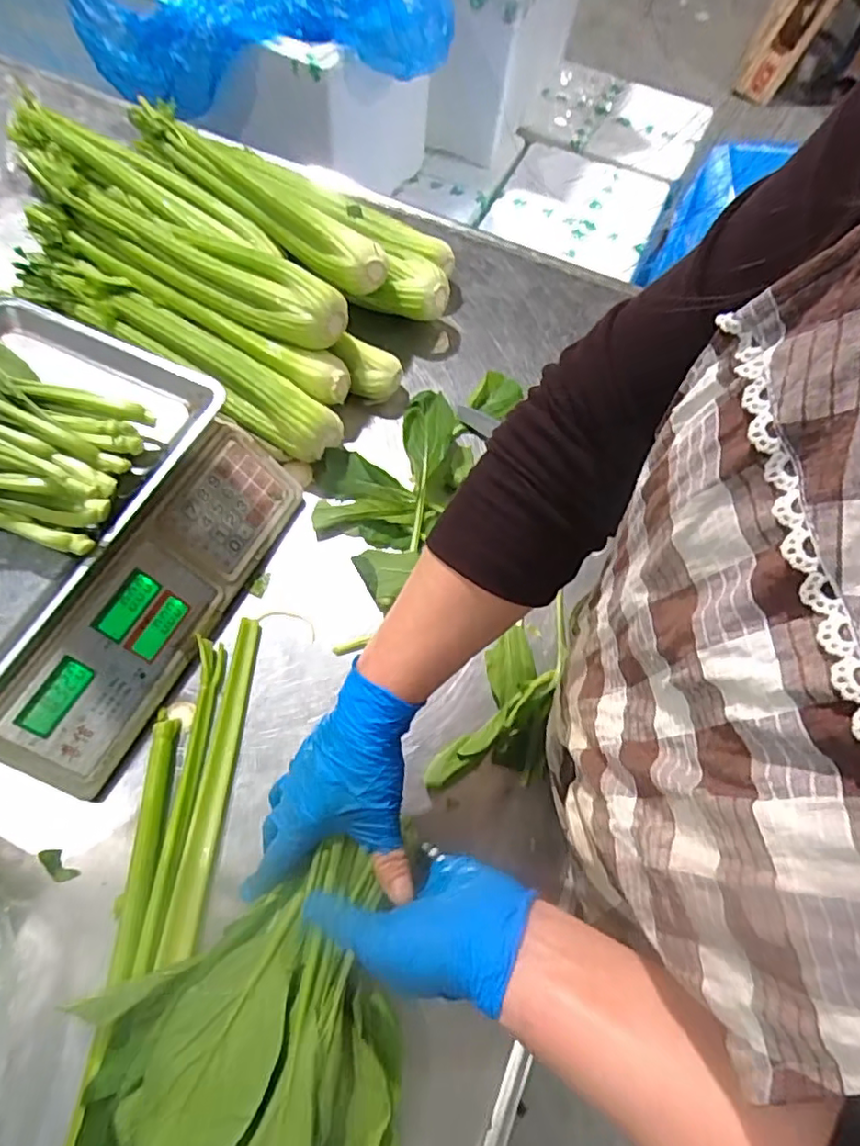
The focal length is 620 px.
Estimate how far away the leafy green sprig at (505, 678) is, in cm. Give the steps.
Endpoints: (560, 597), (430, 792)
Real span: about 20.3 cm
Span in pixels = sqrt((560 - 430)^2 + (792 - 597)^2) = 234 px
Depth = focal length * real span / span in pixels = 620 * 20.3 / 234 = 53.8 cm
